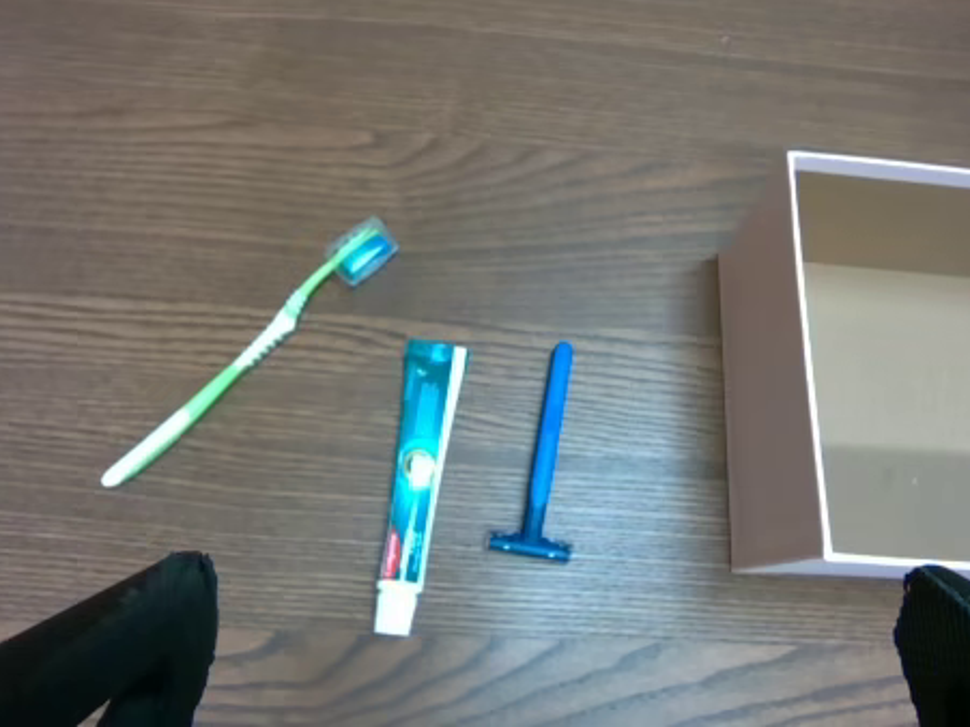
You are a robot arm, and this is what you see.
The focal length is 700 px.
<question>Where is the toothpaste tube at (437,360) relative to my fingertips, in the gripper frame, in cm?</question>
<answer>In the gripper frame, the offset from the fingertips to the toothpaste tube at (437,360) is 6.6 cm to the left, 10.0 cm down and 25.8 cm forward.</answer>
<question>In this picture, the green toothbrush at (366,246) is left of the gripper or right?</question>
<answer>The green toothbrush at (366,246)? left.</answer>
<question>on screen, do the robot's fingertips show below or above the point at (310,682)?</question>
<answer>In the image, the robot's fingertips are above the point at (310,682).</answer>
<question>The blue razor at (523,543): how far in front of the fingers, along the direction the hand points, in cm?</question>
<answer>Estimated 19.2 cm.</answer>
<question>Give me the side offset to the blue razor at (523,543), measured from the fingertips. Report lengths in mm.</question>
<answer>My estimate is 18 mm to the left.</answer>
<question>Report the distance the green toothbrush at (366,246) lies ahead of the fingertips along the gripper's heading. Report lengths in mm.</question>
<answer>298 mm along the approach axis.</answer>
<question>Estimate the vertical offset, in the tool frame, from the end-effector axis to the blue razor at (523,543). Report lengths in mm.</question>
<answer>In gripper coordinates, the vertical correction needed to align with the blue razor at (523,543) is 166 mm down.</answer>
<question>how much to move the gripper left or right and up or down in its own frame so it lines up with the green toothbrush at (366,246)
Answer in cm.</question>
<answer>The gripper should go 10.7 cm to the left and 5.0 cm down.</answer>
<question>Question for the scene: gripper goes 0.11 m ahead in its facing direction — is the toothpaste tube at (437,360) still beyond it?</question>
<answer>yes</answer>
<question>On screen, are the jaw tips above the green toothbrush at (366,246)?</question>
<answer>No.</answer>
